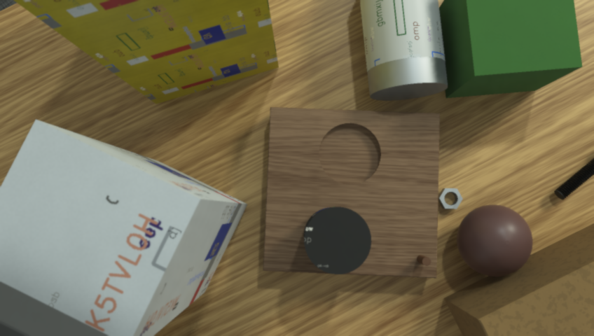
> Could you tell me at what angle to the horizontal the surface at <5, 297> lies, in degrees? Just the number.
46
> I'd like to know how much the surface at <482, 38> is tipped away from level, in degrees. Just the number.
0
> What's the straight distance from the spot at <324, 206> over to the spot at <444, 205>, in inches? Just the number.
3
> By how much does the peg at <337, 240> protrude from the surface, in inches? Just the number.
2
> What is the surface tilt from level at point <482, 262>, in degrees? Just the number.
52
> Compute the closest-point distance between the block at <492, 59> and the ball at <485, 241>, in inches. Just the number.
3
